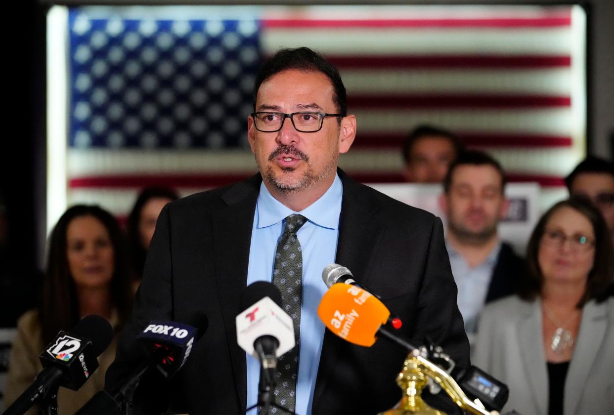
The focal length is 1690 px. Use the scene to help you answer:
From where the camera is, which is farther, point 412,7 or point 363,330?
point 412,7

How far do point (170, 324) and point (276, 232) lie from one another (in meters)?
1.15

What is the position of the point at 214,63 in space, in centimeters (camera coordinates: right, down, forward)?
(-68, -106, 1241)

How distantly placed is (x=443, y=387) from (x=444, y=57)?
9.20 m

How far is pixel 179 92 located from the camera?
12.4 m

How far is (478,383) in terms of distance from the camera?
3.27 m

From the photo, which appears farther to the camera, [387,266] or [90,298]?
[90,298]

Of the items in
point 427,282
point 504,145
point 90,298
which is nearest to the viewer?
point 427,282

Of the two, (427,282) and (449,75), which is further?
(449,75)

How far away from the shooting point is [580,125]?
40.0 feet

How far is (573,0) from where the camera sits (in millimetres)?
12180

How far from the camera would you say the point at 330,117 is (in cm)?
459

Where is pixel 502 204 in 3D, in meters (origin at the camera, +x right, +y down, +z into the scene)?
(1.04, -0.01, 8.96)

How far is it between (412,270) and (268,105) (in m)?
0.58

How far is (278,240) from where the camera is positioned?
15.2 ft

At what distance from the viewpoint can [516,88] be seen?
12266 millimetres

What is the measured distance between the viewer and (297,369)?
431 cm

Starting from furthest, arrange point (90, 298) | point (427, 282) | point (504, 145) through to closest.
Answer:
point (504, 145)
point (90, 298)
point (427, 282)

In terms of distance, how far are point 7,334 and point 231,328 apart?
12.6ft

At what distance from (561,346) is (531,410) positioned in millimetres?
402

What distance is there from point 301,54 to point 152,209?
4311 millimetres

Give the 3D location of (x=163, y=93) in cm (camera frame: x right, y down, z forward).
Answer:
(-105, -84, 1237)

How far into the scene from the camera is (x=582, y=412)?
6.94 meters
